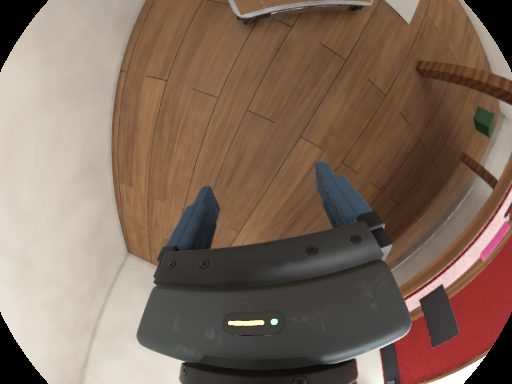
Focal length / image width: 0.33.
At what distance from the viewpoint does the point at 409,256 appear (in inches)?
52.69

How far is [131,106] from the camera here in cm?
66.6

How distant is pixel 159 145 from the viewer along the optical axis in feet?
2.652

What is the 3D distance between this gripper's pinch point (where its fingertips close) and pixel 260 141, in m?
0.682

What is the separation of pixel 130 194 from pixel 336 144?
1.384 meters

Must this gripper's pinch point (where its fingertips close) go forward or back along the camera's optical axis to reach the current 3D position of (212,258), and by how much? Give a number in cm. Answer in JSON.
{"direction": "back", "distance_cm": 8.7}

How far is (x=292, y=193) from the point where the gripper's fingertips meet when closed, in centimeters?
83.6

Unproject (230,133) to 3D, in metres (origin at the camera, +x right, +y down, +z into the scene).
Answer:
(-0.121, -0.279, 0.773)

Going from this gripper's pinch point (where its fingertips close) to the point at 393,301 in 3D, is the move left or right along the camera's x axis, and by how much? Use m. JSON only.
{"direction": "right", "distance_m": 0.032}

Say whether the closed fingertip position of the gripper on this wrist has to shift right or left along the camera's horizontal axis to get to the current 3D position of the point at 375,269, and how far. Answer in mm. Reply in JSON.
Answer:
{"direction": "right", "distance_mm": 31}

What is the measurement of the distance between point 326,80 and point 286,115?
10.04 inches

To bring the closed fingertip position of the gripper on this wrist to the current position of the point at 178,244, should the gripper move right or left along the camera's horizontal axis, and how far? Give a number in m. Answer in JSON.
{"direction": "left", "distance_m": 0.054}

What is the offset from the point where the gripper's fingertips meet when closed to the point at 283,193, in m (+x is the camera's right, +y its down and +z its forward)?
(0.150, 0.013, 0.814)

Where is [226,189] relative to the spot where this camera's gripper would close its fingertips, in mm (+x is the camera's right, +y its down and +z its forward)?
(-176, -10, 812)

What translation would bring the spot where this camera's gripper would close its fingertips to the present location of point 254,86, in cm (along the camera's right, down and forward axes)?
(-1.4, -45.2, 48.7)

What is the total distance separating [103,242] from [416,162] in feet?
8.029

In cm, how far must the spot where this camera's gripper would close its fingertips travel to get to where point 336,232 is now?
9.8

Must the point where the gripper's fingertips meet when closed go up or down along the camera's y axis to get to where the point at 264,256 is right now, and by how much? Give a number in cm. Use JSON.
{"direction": "down", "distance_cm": 2.9}

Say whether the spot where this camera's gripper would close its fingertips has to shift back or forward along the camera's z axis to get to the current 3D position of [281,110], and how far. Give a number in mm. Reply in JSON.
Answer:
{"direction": "forward", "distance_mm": 546}

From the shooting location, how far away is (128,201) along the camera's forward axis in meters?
1.066
